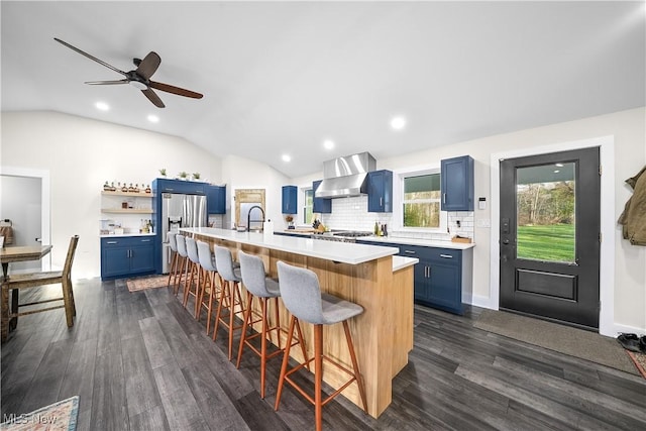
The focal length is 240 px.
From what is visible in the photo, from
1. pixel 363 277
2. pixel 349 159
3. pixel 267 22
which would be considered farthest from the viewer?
pixel 349 159

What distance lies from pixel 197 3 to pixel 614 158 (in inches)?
172

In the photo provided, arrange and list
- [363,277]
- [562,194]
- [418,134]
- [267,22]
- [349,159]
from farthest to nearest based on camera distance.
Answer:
1. [349,159]
2. [418,134]
3. [562,194]
4. [267,22]
5. [363,277]

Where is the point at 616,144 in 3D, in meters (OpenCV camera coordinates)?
(3.03, -0.73, 2.44)

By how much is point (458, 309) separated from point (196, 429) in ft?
9.44

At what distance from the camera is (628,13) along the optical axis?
67.7 inches

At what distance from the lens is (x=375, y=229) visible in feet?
14.4

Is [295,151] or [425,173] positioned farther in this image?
[295,151]

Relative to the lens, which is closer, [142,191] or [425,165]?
[425,165]

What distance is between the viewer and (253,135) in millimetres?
4953

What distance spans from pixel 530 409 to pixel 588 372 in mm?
851

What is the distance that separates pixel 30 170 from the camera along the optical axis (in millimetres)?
4328

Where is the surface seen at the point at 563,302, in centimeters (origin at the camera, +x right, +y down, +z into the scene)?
(276, 99, 271)

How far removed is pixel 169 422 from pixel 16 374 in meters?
1.48

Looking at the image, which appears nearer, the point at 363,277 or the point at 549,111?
the point at 363,277

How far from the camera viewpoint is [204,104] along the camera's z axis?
163 inches

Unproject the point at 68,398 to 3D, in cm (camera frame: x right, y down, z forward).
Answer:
(-176, 126, 163)

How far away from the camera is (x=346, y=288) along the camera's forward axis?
1.68 metres

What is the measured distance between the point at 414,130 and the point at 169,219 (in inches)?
202

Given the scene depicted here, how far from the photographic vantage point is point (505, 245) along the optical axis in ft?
10.1

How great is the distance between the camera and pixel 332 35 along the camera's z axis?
7.75 ft

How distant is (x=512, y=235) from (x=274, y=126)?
4104 millimetres

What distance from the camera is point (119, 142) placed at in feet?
17.2
